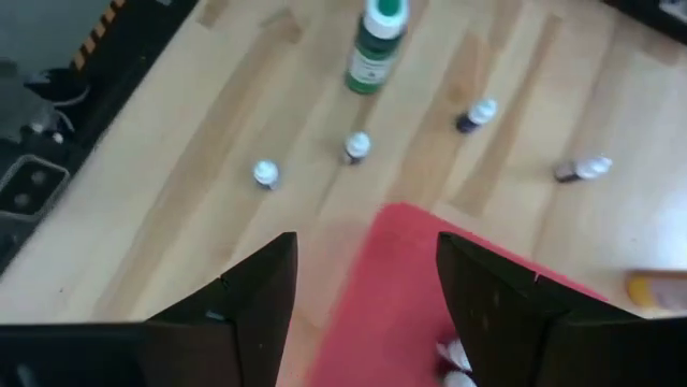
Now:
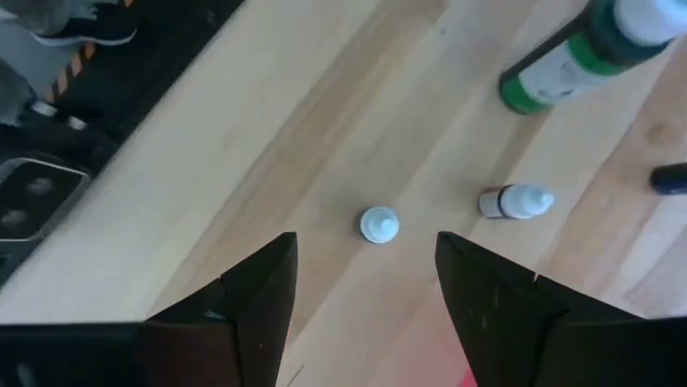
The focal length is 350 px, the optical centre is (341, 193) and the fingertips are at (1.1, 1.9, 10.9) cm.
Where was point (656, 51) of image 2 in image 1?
[395, 41]
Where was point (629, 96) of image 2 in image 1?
[433, 73]
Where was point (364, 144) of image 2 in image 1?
[258, 126]
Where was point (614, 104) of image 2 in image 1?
[423, 79]
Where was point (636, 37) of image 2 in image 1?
[378, 35]
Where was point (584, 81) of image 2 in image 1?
[373, 65]
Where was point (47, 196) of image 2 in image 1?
[43, 185]
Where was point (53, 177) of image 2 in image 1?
[46, 172]
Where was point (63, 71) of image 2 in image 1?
[46, 111]
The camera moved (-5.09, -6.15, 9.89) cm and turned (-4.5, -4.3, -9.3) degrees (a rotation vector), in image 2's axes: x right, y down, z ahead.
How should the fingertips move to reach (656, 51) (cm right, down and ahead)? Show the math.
Match in image 1: (395, 41)
Lens distortion: small
With the camera's turn undone = (395, 41) rotated by (4.5, 4.3, 9.3) degrees = (452, 18)
Parallax in x = 452 − 656 = -204 px
Pixels from centre = 452 − 341 = 111 px
Depth = (focal length × move right − pixels from centre × move ahead) / parallax = (350 × (-5.09) − 111 × 9.89) / (-204) = (-1781.5 − 1097.79) / (-204) = -2879.29 / (-204) = 14.1 cm
Right of the camera = (x − centre x) × depth / focal length = (656 − 341) × 14.1 / 350 = 12.7 cm
Down from the camera = (y − centre y) × depth / focal length = (51 − 193) × 14.1 / 350 = -5.7 cm
Offset = (right, down, depth) − fingertips = (12.7, -5.7, 14.1) − (1.1, 1.9, 10.9) = (11.6, -7.6, 3.2) cm
Between the fingers? no
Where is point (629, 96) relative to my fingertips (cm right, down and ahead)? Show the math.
Match in image 1: (433, 73)
Lens distortion: small
With the camera's turn undone = (433, 73) rotated by (4.5, 4.3, 9.3) degrees = (487, 58)
Parallax in x = 487 − 629 = -142 px
Pixels from centre = 487 − 341 = 146 px
Depth = (focal length × move right − pixels from centre × move ahead) / parallax = (350 × (-5.09) − 146 × 9.89) / (-142) = (-1781.5 − 1443.94) / (-142) = -3225.44 / (-142) = 22.7 cm
Right of the camera ≈ 18.9 cm
Down from the camera ≈ -6.4 cm
Offset = (right, down, depth) − fingertips = (18.9, -6.4, 22.7) − (1.1, 1.9, 10.9) = (17.8, -8.3, 11.8) cm
Between the fingers? no
